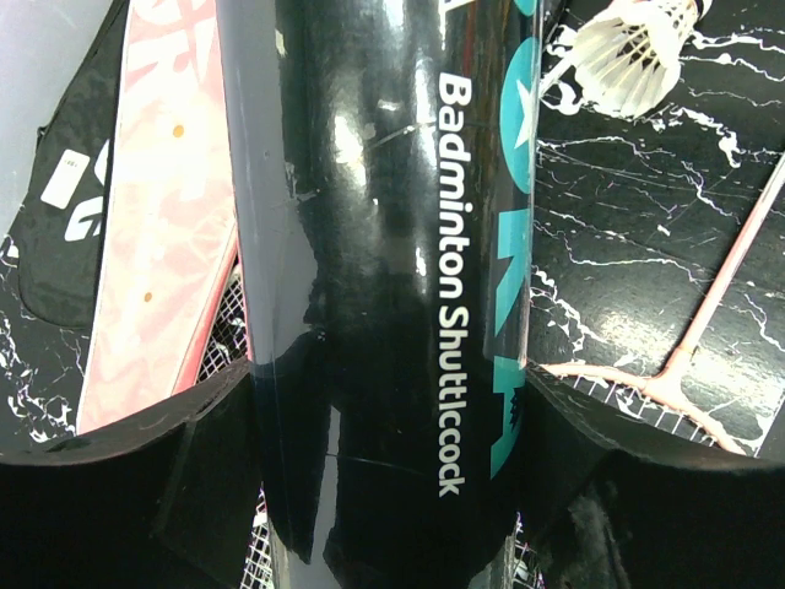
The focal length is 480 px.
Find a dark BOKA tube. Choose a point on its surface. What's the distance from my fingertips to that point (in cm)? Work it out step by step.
Where the fingertips would meet: at (388, 361), depth ≈ 14.9 cm
Dark BOKA tube: at (383, 115), depth ≈ 7.8 cm
Ahead = object depth - fingertip depth = 7.8 - 14.9 = -7.1 cm
Right of the fingertips ≈ 0.0 cm
Down from the fingertips ≈ -4.9 cm
Straight-line distance = √(ahead² + right² + down²) = √((-7.1)² + 0.0² + (-4.9)²) = 8.6 cm
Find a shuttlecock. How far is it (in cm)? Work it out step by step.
Location: (626, 52)
Edges: (586, 24), (680, 66)
Apparent size = √((680 - 586)² + (66 - 24)²) = 103 px
Physical size ≈ 6.0 cm
Depth = focal length × physical size / apparent size = 480 × 6.0 / 103 = 28.0 cm
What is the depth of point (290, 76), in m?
0.079
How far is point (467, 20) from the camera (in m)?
0.076
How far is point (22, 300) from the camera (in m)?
0.473
